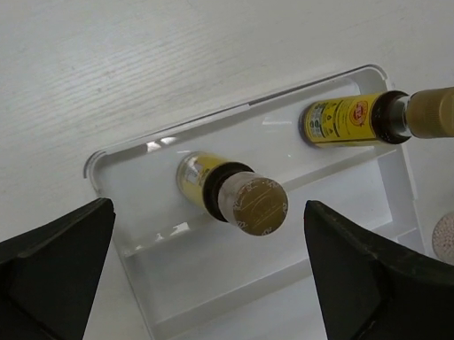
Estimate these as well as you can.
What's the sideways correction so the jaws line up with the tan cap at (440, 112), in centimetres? right: 12.4 cm
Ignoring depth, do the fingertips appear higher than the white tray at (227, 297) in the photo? yes
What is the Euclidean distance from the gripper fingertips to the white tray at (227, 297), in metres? 0.205 m
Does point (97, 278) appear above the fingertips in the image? no
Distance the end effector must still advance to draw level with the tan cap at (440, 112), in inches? 2.4 in
